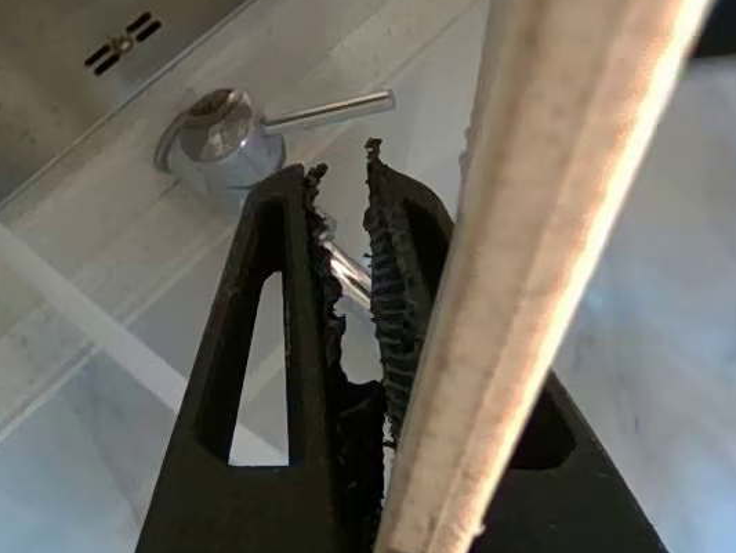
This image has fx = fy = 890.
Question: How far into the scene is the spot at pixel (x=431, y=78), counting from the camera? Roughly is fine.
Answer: The camera is separated from the spot at pixel (x=431, y=78) by 64 cm.

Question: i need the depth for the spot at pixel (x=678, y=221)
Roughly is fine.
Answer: The image puts the spot at pixel (x=678, y=221) at a depth of 64 cm.

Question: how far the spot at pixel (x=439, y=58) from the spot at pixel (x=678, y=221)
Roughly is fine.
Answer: The estimated distance from the spot at pixel (x=678, y=221) to the spot at pixel (x=439, y=58) is 20 cm.

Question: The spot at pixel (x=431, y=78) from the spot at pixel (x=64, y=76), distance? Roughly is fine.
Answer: Measured point to point, the spot at pixel (x=431, y=78) and the spot at pixel (x=64, y=76) are 27 cm apart.

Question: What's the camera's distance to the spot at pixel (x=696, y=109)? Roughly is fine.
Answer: In this image, the depth of the spot at pixel (x=696, y=109) is roughly 66 cm.

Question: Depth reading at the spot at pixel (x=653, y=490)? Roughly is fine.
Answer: Relative to the camera, the spot at pixel (x=653, y=490) sits at a depth of 57 cm.

